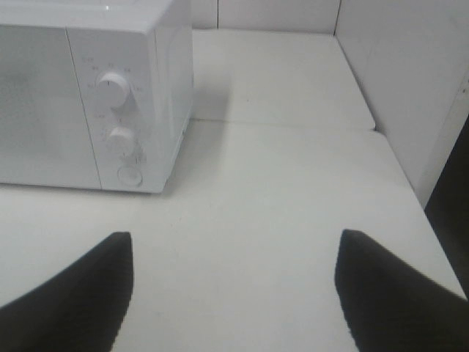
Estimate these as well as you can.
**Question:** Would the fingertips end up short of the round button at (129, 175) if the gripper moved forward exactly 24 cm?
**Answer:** yes

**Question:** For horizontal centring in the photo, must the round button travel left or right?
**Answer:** right

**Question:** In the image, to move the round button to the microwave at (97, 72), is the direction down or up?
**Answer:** up

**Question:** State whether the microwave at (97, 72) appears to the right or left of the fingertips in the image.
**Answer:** left

